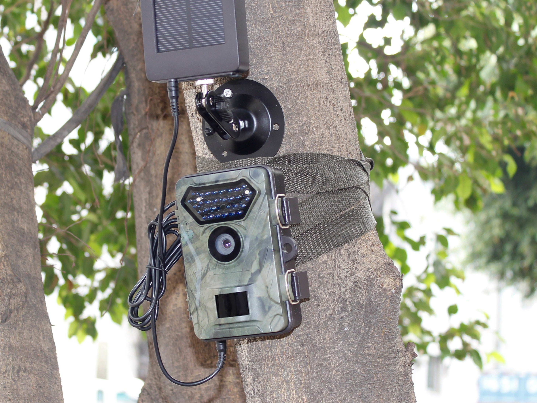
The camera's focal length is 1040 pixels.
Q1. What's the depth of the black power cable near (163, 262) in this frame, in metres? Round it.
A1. Its depth is about 0.81 m.

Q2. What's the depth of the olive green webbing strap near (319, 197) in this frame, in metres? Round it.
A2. Its depth is about 0.79 m.

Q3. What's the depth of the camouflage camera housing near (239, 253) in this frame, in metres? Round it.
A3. Its depth is about 0.75 m.

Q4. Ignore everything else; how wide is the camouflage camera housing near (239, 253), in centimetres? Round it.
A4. 8 cm or so.

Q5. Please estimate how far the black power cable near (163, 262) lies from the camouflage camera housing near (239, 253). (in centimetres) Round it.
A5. Just about 8 cm.

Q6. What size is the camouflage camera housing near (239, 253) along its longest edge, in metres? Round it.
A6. Roughly 0.12 m.

